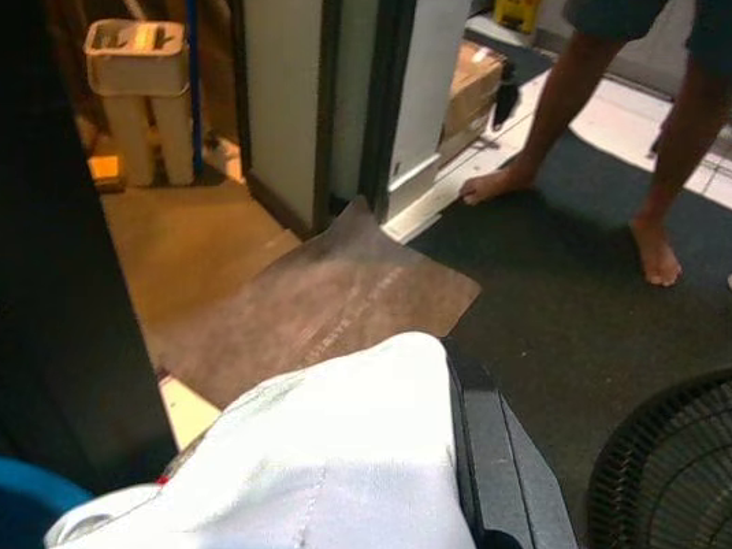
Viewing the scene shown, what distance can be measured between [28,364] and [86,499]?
142 mm

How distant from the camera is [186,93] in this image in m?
1.189

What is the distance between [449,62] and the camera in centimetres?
113.2

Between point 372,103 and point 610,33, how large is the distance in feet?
1.490

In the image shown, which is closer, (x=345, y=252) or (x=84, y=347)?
(x=84, y=347)

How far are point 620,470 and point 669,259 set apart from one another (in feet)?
3.048

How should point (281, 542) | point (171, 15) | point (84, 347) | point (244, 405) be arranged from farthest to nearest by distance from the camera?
point (171, 15) > point (84, 347) > point (244, 405) > point (281, 542)

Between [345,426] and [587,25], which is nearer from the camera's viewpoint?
[345,426]

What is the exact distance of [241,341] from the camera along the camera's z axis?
0.994m

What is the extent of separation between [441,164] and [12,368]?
3.729 ft

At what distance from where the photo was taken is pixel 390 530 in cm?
6.4

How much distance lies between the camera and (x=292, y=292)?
1.080 metres

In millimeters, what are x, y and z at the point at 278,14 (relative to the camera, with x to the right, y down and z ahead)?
(-147, -436, 941)

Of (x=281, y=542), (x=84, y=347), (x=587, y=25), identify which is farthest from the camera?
(x=587, y=25)

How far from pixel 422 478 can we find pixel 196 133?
135.5 cm

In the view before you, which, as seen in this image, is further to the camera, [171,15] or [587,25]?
[171,15]

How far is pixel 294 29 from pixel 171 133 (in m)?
0.427

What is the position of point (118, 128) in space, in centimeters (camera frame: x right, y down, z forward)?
(-51.8, -30.6, 117.2)

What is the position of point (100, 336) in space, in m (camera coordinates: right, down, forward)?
(-0.220, 0.051, 0.462)

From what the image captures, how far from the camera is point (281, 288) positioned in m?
1.082

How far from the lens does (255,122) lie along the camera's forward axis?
3.777 feet

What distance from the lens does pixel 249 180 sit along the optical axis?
4.176ft

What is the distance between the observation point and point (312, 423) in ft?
0.258
